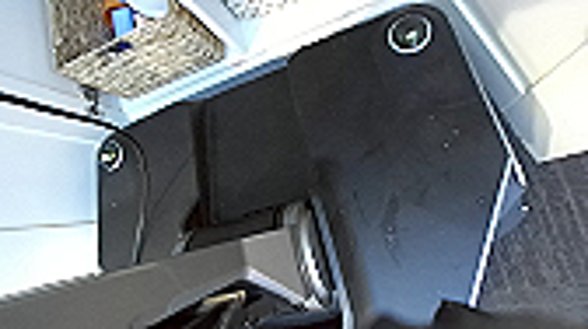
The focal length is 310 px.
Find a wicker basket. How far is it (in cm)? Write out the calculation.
Location: (124, 64)
Edge pixels: (54, 49), (222, 49)
Size in the image = 222 − 54 = 168 px
Real size ≈ 36.0 cm
Distance from the camera = focal length × real size ÷ size in the image = 310 × 36.0 ÷ 168 = 66.4 cm
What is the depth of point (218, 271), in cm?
21.3
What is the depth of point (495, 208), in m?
0.338
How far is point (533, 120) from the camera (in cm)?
46.4
